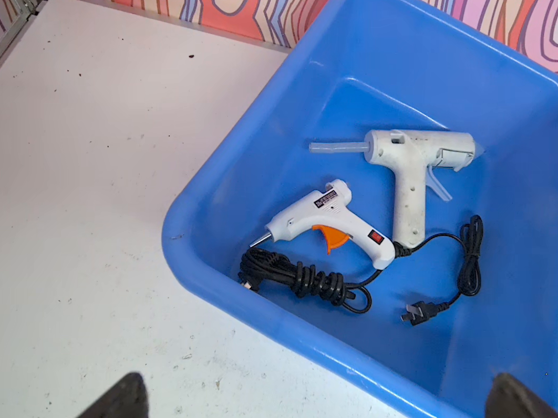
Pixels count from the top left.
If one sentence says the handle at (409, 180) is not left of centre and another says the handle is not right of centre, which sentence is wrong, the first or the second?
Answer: the second
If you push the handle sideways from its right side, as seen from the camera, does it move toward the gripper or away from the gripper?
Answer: toward the gripper
